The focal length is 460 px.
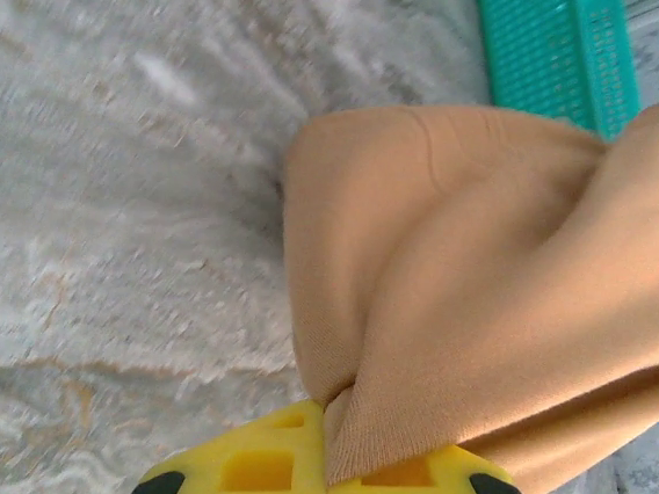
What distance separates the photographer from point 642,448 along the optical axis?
2.265 ft

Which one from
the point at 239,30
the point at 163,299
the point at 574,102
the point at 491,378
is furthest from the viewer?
the point at 574,102

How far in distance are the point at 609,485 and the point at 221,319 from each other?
68.6cm

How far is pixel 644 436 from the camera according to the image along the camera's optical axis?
0.688m

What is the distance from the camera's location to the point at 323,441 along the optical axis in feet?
0.237

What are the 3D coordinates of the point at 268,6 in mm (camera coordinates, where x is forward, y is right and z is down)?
(276, -37, -146)

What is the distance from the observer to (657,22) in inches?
27.19

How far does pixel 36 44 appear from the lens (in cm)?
17.7

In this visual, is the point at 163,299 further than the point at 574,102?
No

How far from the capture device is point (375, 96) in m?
0.347

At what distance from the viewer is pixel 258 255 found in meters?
0.244

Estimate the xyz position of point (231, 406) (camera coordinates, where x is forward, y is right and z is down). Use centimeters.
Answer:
(21.8, -4.8, 7.7)

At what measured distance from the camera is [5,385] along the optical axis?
0.153 metres

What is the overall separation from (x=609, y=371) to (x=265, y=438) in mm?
68

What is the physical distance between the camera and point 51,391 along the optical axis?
0.164m

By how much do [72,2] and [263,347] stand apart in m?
0.179

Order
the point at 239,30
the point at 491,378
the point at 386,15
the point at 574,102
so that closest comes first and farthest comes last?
1. the point at 491,378
2. the point at 239,30
3. the point at 386,15
4. the point at 574,102

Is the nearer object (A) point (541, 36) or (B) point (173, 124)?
(B) point (173, 124)

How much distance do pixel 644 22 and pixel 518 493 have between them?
0.865m

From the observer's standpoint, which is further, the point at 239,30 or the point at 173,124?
the point at 239,30

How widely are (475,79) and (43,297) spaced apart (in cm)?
46.1

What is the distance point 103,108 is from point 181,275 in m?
0.080

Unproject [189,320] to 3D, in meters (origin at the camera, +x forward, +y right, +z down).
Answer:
(0.208, -0.065, 0.034)
